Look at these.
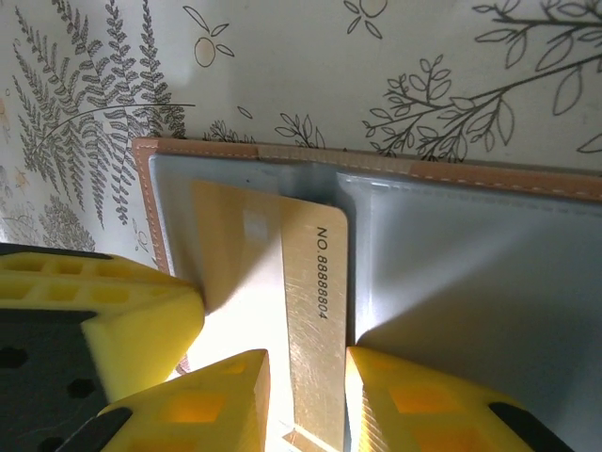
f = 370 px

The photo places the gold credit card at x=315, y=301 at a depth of 97 millimeters.
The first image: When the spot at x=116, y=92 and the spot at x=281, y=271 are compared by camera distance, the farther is the spot at x=116, y=92.
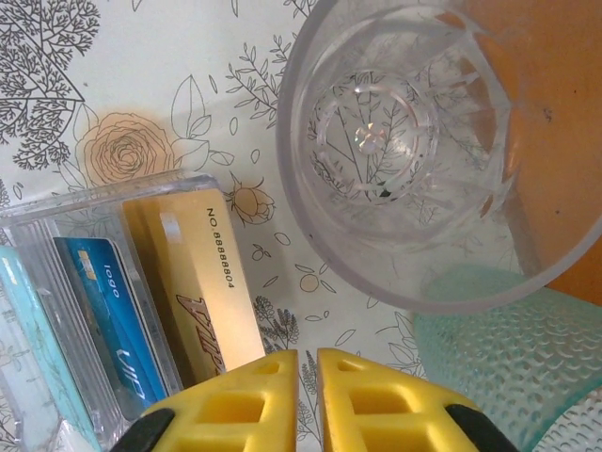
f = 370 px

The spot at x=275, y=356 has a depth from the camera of 84 millimeters.
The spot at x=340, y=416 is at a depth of 60 millimeters.
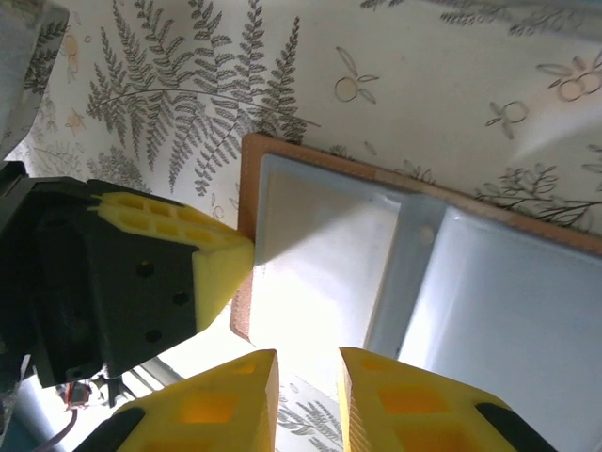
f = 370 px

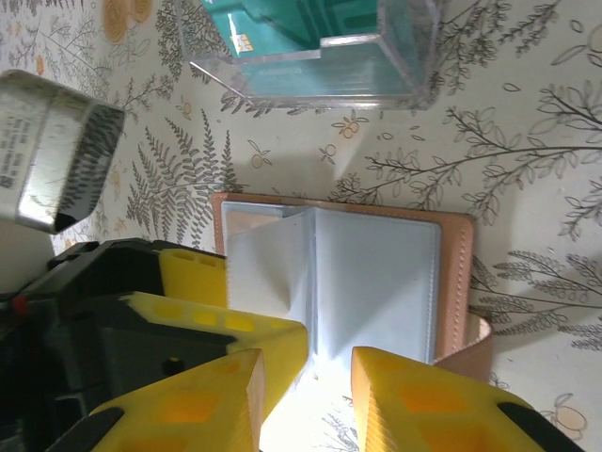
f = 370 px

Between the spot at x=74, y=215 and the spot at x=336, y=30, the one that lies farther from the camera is the spot at x=336, y=30.
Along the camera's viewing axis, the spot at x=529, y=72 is 126 millimeters out.
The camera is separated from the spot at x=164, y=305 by 119 millimeters.
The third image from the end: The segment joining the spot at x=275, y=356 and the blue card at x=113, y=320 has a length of 76 millimeters.
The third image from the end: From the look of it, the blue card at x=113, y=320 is 129 millimeters from the camera.
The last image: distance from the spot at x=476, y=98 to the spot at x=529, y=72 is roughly 18 millimeters
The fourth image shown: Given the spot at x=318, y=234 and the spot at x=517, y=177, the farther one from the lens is the spot at x=318, y=234.
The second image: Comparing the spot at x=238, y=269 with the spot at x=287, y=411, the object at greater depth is the spot at x=238, y=269.
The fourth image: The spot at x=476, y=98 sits 138 millimeters from the camera.
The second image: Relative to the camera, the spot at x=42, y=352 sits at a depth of 147 millimeters.
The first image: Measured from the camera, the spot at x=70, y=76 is 152 millimeters away.
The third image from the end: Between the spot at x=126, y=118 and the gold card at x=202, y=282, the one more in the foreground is the gold card at x=202, y=282.
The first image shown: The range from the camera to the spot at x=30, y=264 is 114 millimeters.
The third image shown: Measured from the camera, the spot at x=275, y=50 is 135 millimeters away.
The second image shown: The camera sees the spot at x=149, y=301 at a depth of 119 millimeters.
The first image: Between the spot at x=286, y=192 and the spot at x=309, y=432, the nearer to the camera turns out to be the spot at x=286, y=192.
